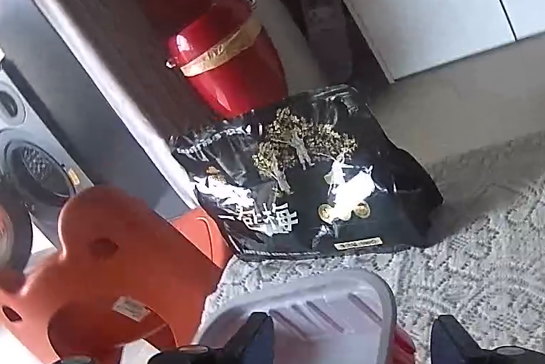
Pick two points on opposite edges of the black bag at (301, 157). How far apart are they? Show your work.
Actual span: about 15.0 cm
Edge pixels: (281, 102), (337, 254)
Span in pixels = sqrt((337 - 281)^2 + (254 - 102)^2) = 162 px
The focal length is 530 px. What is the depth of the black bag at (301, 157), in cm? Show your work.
Depth = focal length * actual span / span in pixels = 530 * 15.0 / 162 = 49.1 cm
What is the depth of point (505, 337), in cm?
35.5
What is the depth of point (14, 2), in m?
1.302
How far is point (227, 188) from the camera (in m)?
0.515
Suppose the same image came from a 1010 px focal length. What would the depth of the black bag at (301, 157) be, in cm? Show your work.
Depth = focal length * actual span / span in pixels = 1010 * 15.0 / 162 = 93.5 cm
